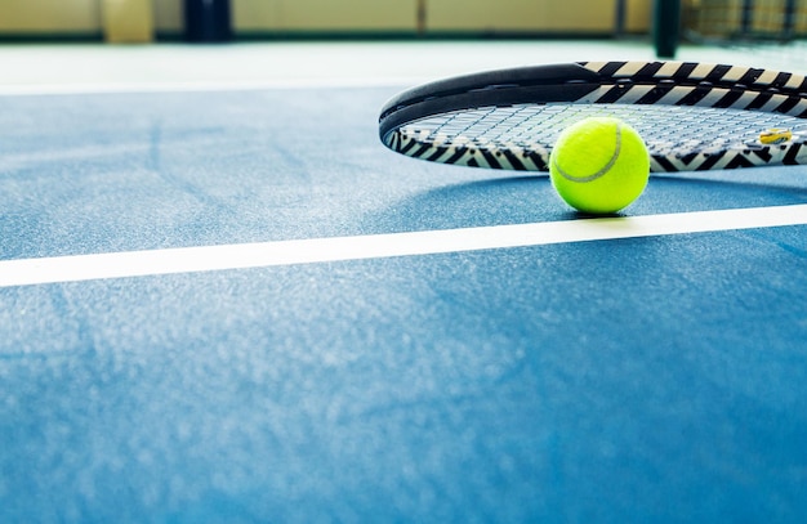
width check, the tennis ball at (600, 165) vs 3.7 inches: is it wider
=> no
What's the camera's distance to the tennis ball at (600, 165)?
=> I'd estimate 82.9 centimeters.
